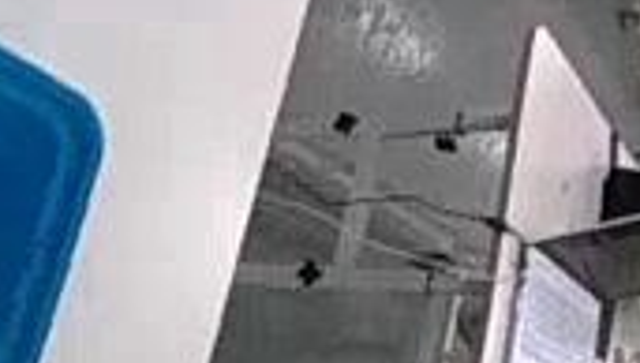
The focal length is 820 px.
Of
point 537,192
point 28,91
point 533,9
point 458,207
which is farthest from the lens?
point 533,9

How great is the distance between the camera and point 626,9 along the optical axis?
3755 millimetres

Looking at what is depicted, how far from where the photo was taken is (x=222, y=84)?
21.46 inches

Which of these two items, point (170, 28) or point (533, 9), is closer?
point (170, 28)

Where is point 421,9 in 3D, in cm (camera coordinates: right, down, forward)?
(29.3, -49.3, 230.1)

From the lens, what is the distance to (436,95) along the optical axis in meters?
2.39

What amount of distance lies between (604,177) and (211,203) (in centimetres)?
105.1

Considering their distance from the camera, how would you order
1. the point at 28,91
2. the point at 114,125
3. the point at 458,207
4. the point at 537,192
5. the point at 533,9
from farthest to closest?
the point at 533,9
the point at 458,207
the point at 537,192
the point at 114,125
the point at 28,91

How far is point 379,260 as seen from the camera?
210.5cm

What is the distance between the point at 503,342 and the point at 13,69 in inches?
32.83

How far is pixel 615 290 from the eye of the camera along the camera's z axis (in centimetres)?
129.6

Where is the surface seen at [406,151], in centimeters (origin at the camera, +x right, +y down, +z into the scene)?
(24.6, -8.4, 226.7)

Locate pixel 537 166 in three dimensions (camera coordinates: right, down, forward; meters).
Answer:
(0.318, -0.022, 1.156)

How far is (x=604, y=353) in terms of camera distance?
1.39 metres

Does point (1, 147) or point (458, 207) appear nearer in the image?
point (1, 147)

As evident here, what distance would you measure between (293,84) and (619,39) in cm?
245.4

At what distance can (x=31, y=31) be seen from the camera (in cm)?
43.5

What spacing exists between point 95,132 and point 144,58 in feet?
0.43

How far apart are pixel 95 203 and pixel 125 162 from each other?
0.098ft

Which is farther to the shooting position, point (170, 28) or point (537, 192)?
point (537, 192)

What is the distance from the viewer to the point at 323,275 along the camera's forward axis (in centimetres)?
131.2

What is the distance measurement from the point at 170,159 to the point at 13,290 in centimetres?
17.1

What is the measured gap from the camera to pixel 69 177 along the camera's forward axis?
0.37 metres
